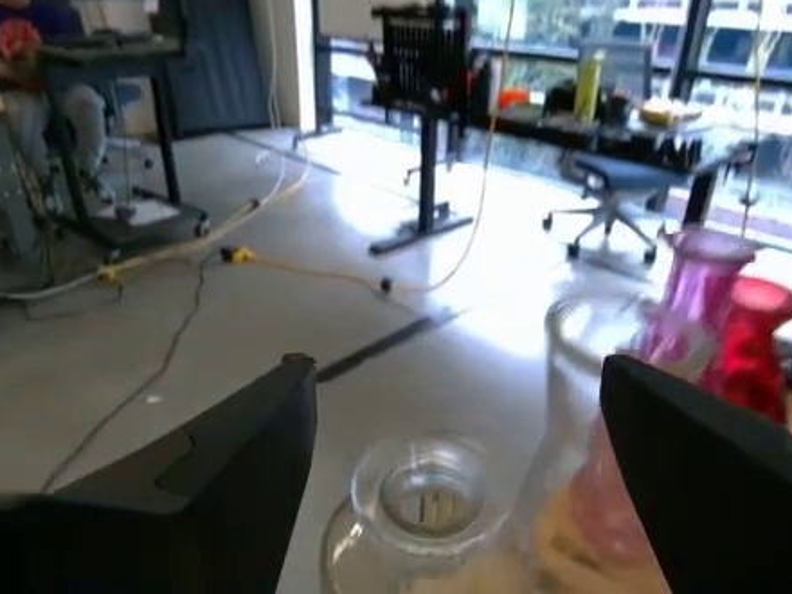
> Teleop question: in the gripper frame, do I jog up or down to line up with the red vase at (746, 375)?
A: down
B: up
A
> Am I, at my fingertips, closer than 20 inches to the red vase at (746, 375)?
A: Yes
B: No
A
